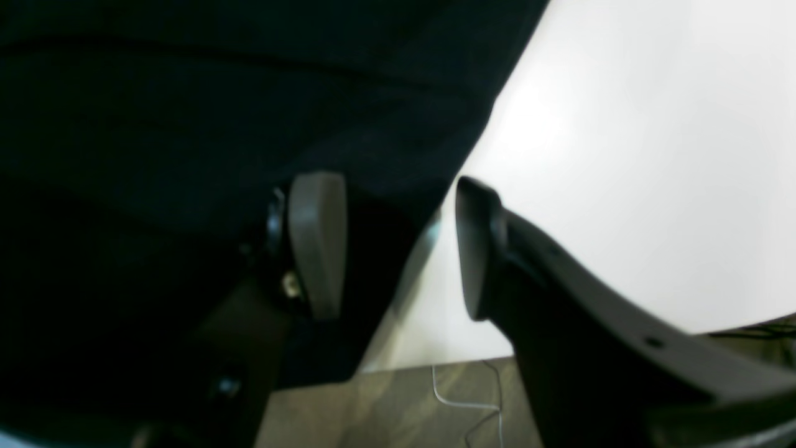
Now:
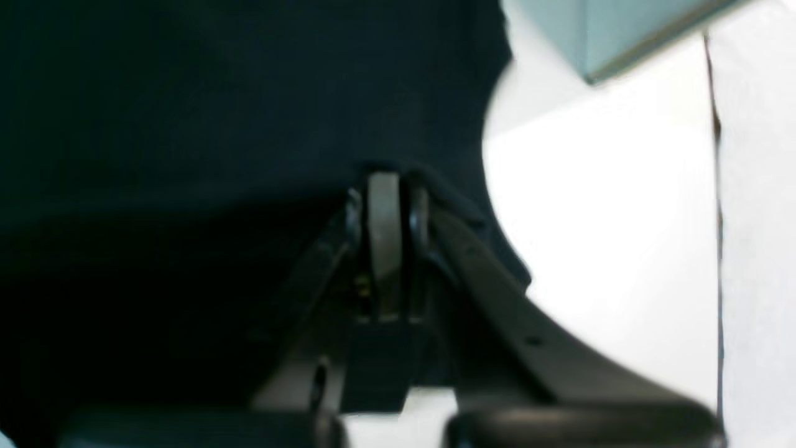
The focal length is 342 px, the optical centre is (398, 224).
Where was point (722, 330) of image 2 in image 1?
out of view
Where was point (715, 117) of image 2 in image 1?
out of view
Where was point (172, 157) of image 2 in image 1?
out of view
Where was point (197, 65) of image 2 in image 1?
out of view
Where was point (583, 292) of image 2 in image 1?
out of view
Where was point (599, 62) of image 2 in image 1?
out of view
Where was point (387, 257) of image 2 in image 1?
moved
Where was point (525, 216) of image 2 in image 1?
out of view
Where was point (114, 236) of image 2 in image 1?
out of view
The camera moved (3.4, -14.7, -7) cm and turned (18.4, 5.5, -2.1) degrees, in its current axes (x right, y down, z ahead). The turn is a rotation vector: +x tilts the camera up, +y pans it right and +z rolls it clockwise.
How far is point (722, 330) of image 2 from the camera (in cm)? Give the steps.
Same point in image 1: out of view, so can't triangulate
Depth by eye ≈ 27.4 cm
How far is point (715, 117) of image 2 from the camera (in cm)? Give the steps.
Same point in image 1: out of view, so can't triangulate
Depth by eye ≈ 29.3 cm
